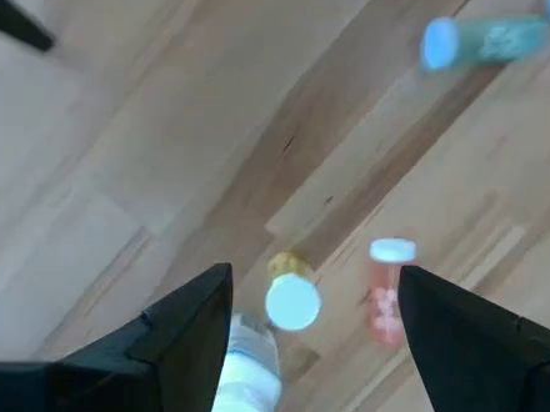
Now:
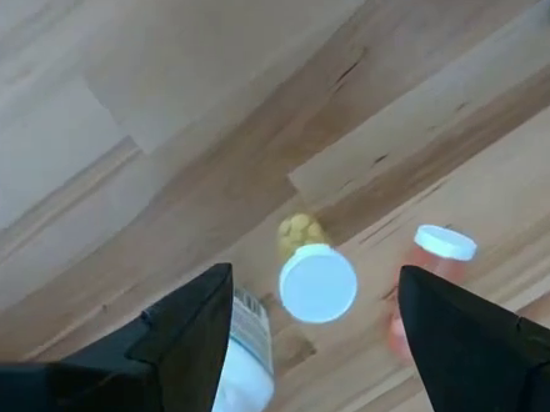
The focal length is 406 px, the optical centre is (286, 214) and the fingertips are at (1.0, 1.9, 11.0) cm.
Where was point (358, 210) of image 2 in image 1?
[323, 240]
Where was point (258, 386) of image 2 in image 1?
[270, 387]
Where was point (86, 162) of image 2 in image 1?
[116, 251]
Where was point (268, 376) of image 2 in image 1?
[278, 380]
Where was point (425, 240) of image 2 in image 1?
[378, 252]
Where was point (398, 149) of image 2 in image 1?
[340, 189]
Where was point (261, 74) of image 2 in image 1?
[229, 158]
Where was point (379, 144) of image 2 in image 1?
[325, 188]
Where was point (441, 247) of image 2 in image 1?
[391, 255]
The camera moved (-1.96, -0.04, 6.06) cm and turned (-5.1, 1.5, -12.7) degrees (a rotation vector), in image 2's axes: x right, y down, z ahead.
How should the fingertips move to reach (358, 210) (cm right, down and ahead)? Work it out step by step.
Match in image 1: (323, 240)
Lens distortion: small
Corrected for the turn = (323, 240) rotated by (5.1, -1.5, 12.7) degrees = (310, 210)
Disparity in x = 310 - 358 = -48 px
Pixels from centre = 310 - 286 = 24 px
Depth = (focal length * move right - pixels from centre * move ahead) / disparity = (406 * (-1.96) - 24 * 6.06) / (-48) = (-795.76 - 145.44) / (-48) = -941.2 / (-48) = 19.6 cm
Right of the camera = (x - centre x) * depth / focal length = (358 - 286) * 19.6 / 406 = 3.5 cm
Down from the camera = (y - centre y) * depth / focal length = (210 - 214) * 19.6 / 406 = -0.2 cm
Offset = (right, down, depth) - fingertips = (3.5, -0.2, 19.6) - (1.0, 1.9, 11.0) = (2.5, -2.1, 8.6) cm
Between the fingers? no
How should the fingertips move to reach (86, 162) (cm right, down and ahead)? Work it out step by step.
Match in image 1: (116, 251)
Lens distortion: small
Corrected for the turn = (116, 251) rotated by (5.1, -1.5, 12.7) degrees = (103, 175)
Disparity in x = 103 - 86 = 17 px
Pixels from centre = 103 - 286 = -183 px
Depth = (focal length * move right - pixels from centre * move ahead) / disparity = (406 * (-1.96) - (-183) * 6.06) / 17 = (-795.76 - (-1108.98)) / 17 = 313.22 / 17 = 18.4 cm
Right of the camera = (x - centre x) * depth / focal length = (86 - 286) * 18.4 / 406 = -9.1 cm
Down from the camera = (y - centre y) * depth / focal length = (162 - 214) * 18.4 / 406 = -2.4 cm
Offset = (right, down, depth) - fingertips = (-9.1, -2.4, 18.4) - (1.0, 1.9, 11.0) = (-10.1, -4.3, 7.4) cm
Between the fingers? no
